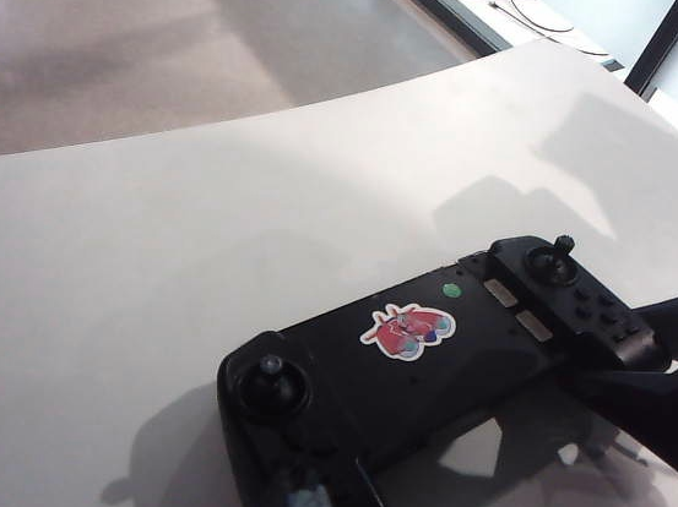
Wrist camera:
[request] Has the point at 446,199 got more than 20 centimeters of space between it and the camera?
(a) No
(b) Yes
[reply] b
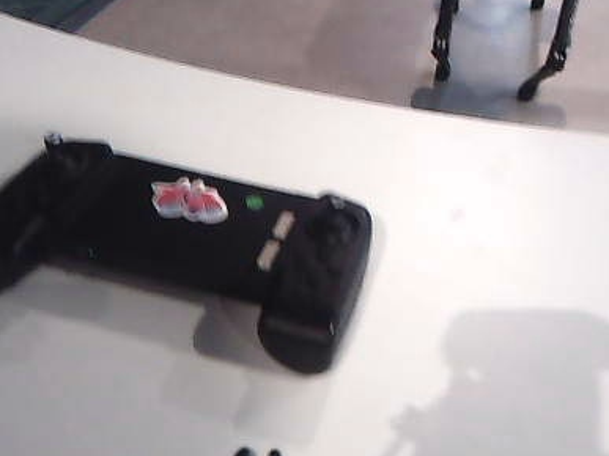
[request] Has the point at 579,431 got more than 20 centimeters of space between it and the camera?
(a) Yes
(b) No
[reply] a
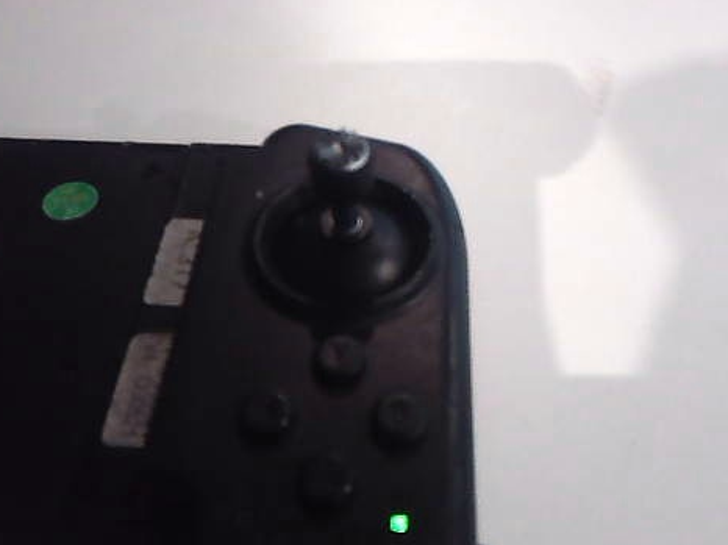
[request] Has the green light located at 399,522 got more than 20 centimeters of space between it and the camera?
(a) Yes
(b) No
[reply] b
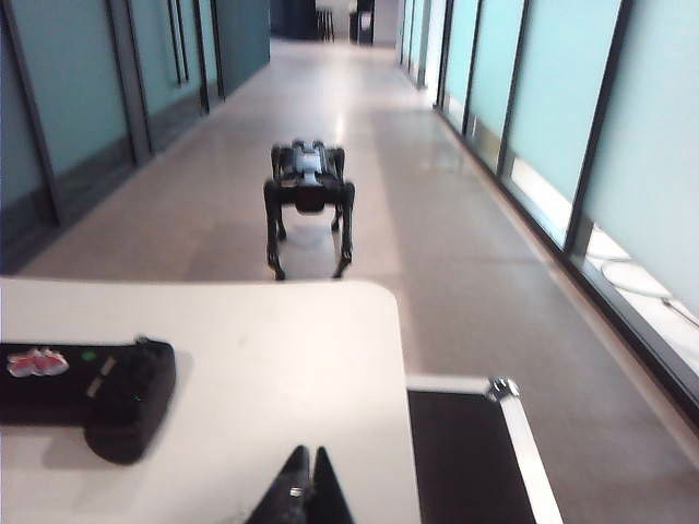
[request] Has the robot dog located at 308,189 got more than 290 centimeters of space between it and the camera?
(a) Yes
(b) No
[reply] b
